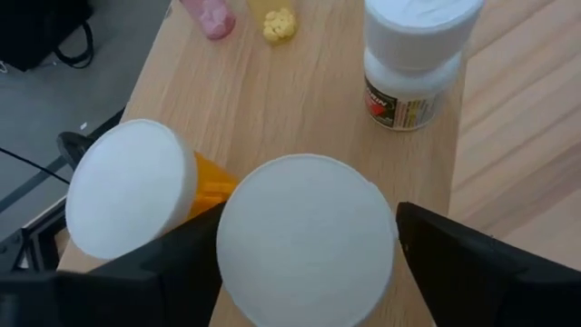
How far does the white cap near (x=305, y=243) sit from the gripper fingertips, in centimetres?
Approximately 4 cm.
